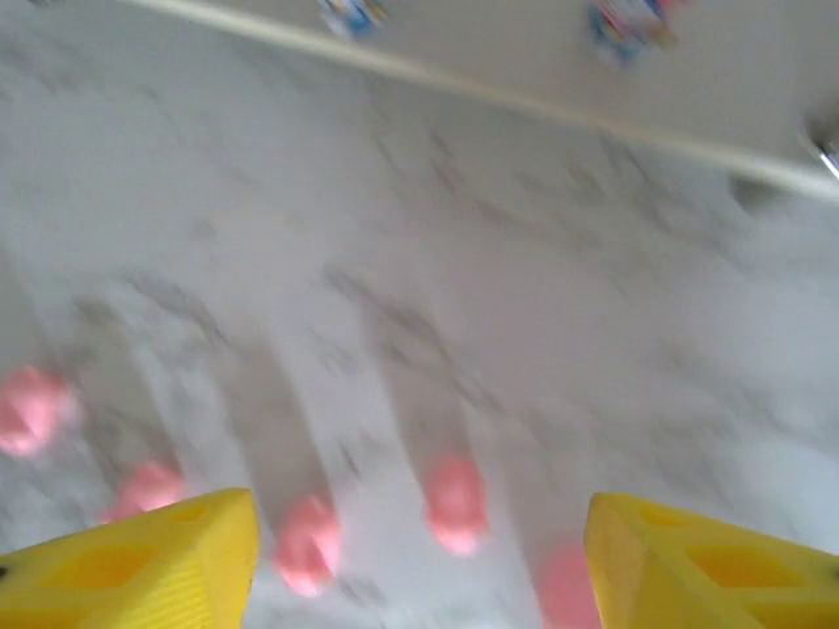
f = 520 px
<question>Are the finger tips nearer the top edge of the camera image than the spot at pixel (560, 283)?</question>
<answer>no</answer>
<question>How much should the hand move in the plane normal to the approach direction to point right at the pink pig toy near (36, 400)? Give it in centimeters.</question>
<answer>left: 20.9 and down: 8.3</answer>
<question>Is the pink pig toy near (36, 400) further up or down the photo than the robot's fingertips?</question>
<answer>up</answer>
